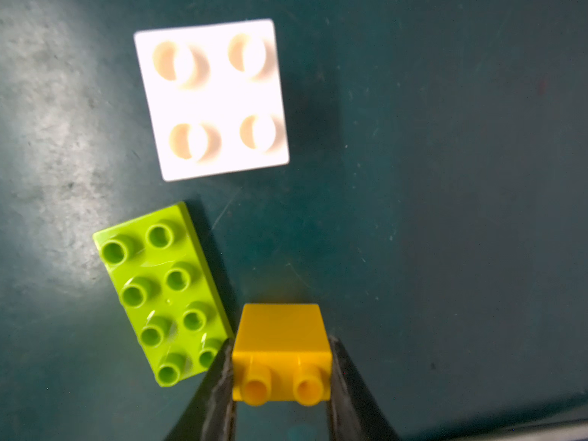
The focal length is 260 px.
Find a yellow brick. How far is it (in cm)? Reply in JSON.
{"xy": [281, 352], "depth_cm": 7.9}
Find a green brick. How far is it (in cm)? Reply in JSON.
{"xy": [161, 294], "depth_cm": 9.6}
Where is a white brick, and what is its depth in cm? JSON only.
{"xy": [213, 100], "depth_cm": 6.4}
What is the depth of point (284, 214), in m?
0.112
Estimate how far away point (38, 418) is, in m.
0.110
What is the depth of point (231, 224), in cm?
10.9
